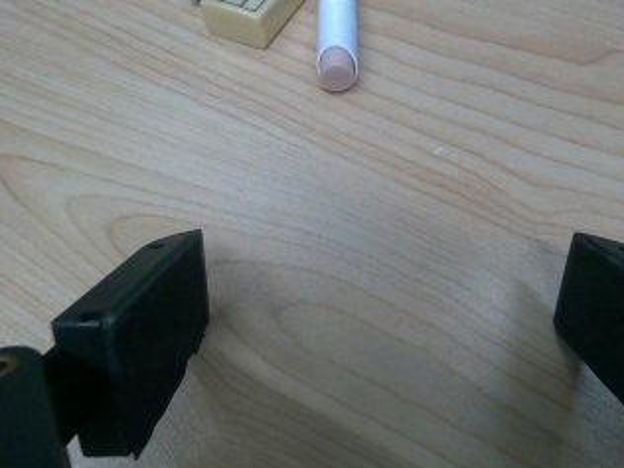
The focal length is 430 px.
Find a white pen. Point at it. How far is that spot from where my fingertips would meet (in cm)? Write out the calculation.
Where the fingertips would meet: pixel (372, 269), depth: about 11.2 cm
White pen: pixel (336, 34), depth: about 13.0 cm
Ahead = object depth - fingertip depth = 13.0 - 11.2 = 1.8 cm
Right of the fingertips: about -0.9 cm
Down from the fingertips: about -7.0 cm
Straight-line distance = sqrt(ahead^2 + right^2 + down^2) = sqrt(1.8^2 + (-0.9)^2 + (-7.0)^2) = 7.3 cm
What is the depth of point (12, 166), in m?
0.122
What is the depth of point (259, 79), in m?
0.137
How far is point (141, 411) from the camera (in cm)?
6.7
